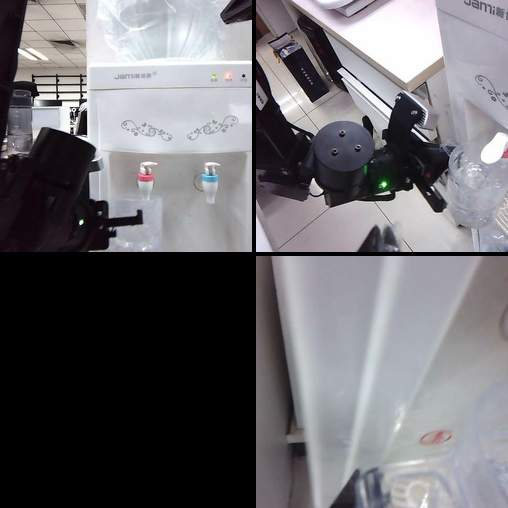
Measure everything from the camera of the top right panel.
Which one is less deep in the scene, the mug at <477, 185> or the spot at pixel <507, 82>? The spot at pixel <507, 82>.
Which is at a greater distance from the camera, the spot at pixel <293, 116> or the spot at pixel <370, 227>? The spot at pixel <293, 116>.
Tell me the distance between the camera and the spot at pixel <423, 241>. 1036 mm.
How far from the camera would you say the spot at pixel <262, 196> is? 1401 mm.
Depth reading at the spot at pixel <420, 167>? 348 mm.
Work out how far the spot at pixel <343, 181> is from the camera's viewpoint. 290 mm.
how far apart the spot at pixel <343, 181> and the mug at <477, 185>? 152 mm.
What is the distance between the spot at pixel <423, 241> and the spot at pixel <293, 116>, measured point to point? 1077 mm.
